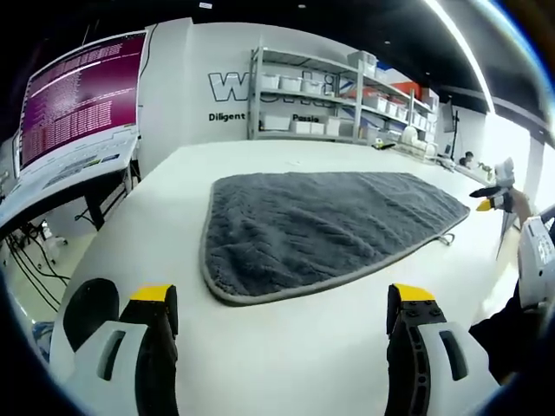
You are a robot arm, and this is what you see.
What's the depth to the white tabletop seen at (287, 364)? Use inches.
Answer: I'd say 3.8 in.
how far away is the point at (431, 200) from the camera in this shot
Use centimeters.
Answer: Looks like 36.6 cm.
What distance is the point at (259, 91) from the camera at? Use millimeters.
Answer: Close to 1830 mm.
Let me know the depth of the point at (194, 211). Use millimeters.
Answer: The point at (194, 211) sits about 280 mm away.
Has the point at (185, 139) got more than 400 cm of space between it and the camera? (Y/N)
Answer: N
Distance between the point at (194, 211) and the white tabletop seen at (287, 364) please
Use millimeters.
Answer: That's roughly 258 mm.
